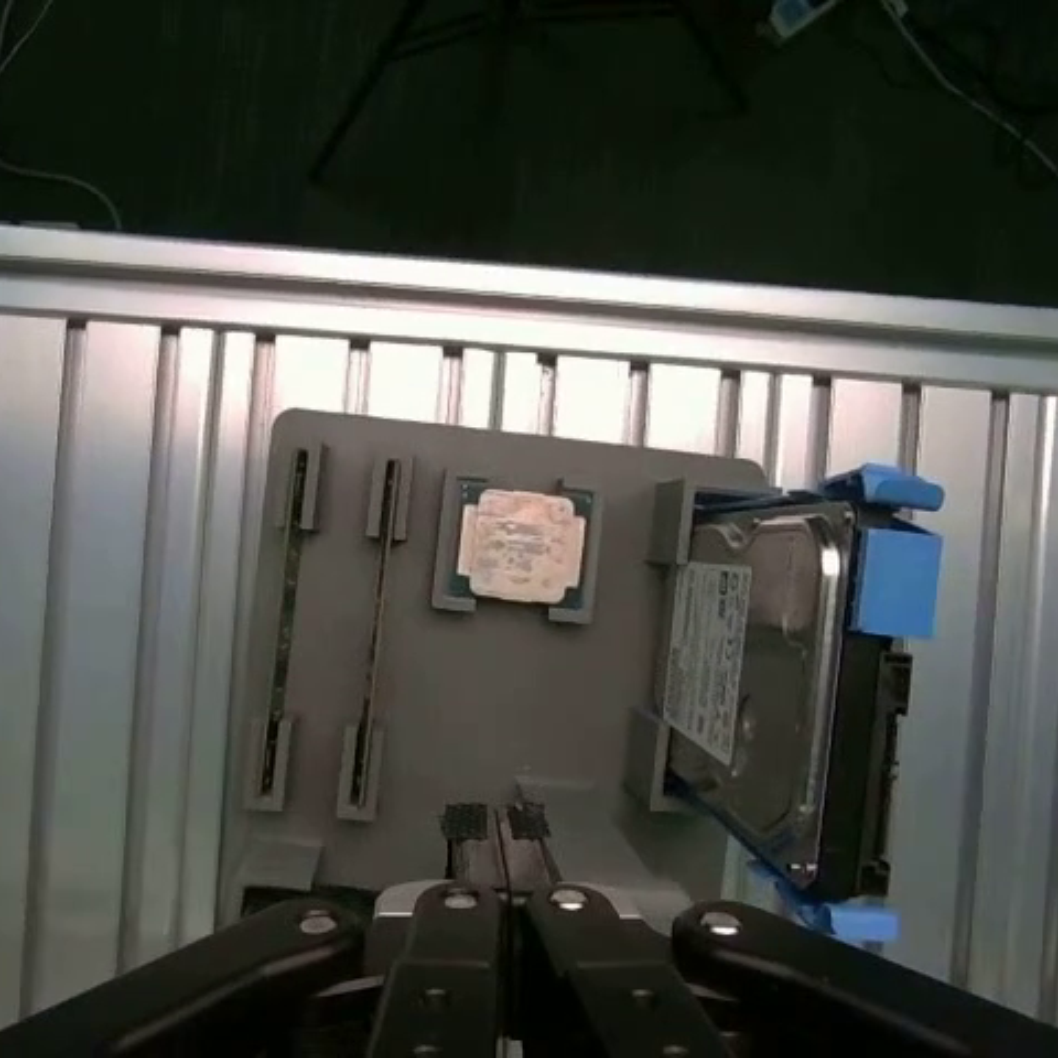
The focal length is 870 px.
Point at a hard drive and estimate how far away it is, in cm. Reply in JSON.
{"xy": [759, 664], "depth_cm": 25.1}
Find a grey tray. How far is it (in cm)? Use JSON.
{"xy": [477, 706], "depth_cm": 35.8}
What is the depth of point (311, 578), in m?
0.36
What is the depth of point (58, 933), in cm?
36.2
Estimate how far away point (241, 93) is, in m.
1.21
